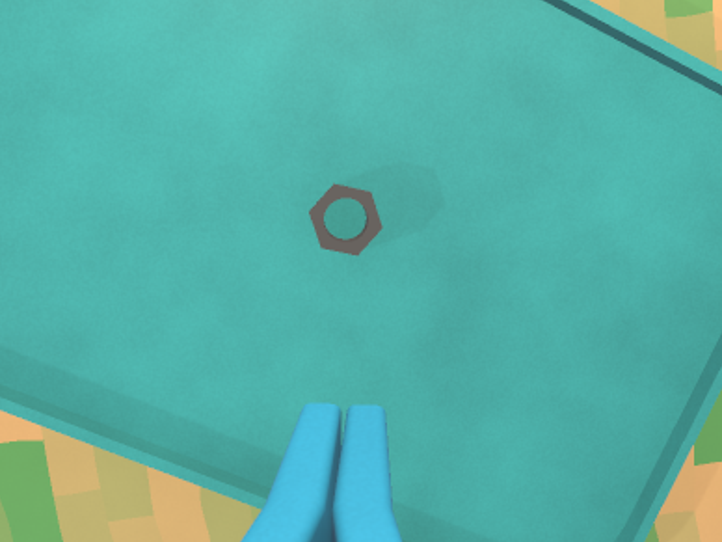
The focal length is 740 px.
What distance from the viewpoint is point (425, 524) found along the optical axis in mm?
204

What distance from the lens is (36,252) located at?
0.621 feet

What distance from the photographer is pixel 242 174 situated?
0.189m

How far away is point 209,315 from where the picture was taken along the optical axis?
7.62 inches

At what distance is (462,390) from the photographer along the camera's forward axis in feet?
0.654

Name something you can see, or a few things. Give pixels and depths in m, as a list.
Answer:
- nut (358, 241): 0.184 m
- tray (177, 138): 0.187 m

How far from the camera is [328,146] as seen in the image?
0.189 metres

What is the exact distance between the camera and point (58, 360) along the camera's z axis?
0.193m

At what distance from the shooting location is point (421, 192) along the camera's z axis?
0.629 ft
